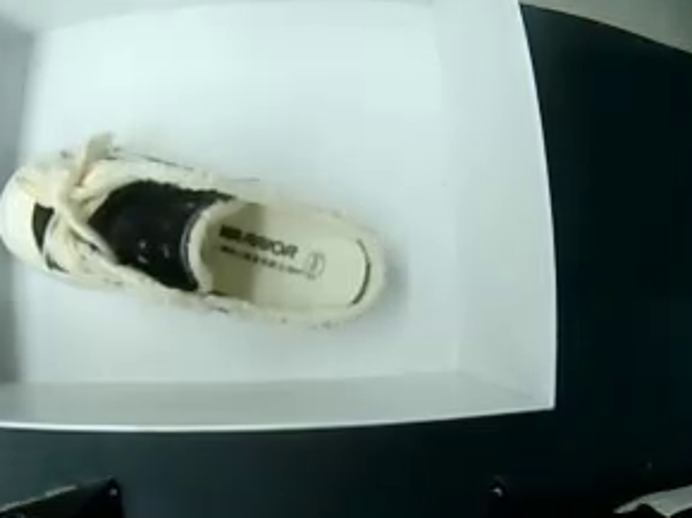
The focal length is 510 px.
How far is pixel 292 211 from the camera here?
32.0cm

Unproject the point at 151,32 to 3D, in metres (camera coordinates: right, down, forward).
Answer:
(-0.149, -0.185, 0.352)

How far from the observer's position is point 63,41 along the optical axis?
1.133ft

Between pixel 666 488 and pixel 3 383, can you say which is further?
pixel 666 488

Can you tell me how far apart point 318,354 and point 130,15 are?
1.014 feet

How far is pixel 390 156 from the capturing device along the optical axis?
358 millimetres

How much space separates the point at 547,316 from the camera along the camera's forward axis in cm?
21.4

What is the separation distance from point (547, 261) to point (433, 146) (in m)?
0.170

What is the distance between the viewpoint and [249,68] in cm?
35.5

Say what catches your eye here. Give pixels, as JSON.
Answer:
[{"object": "shoebox", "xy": [204, 397]}]

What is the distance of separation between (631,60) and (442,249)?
0.906ft

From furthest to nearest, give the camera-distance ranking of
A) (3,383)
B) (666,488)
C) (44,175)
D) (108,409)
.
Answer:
(666,488) > (3,383) > (44,175) > (108,409)

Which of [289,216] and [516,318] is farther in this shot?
[289,216]

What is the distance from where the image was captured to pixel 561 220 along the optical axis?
1.211 feet

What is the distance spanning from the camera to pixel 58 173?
0.870 feet

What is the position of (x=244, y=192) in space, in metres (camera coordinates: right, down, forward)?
(-0.060, -0.041, 0.298)

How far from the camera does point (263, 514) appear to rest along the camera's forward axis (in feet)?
1.063

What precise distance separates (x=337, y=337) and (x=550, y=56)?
296mm
